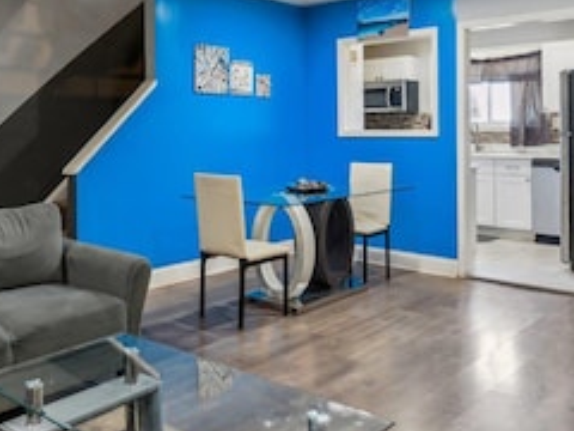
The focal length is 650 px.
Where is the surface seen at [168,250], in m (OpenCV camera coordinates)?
(-0.99, 0.26, 5.30)

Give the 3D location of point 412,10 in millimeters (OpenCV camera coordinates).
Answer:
(1071, -1822, 5733)

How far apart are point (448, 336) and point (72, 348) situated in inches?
93.1

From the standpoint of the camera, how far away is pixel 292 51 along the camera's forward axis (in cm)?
633

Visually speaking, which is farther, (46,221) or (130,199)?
(130,199)

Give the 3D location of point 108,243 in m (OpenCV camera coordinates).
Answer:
(-1.35, 0.19, 4.79)

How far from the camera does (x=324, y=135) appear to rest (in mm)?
6455

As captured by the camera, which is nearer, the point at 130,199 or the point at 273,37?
the point at 130,199

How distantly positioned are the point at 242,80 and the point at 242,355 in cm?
285

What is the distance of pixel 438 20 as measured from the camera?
221 inches

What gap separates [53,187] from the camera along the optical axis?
18.4 ft

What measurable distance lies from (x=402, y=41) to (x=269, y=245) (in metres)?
2.88

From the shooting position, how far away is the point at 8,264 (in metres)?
3.03

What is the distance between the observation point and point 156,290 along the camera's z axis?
5022mm

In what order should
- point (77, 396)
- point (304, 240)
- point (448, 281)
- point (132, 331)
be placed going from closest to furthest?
1. point (77, 396)
2. point (132, 331)
3. point (304, 240)
4. point (448, 281)

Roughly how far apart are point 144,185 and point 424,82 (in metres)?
3.00

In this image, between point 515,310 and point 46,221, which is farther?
point 515,310

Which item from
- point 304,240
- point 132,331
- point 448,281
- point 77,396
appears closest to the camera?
point 77,396

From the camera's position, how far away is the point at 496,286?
5.50m

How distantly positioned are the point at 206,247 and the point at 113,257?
1.31 metres

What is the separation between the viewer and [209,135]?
18.1 feet

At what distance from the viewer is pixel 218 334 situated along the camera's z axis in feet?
13.2

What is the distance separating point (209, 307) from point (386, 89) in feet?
9.33
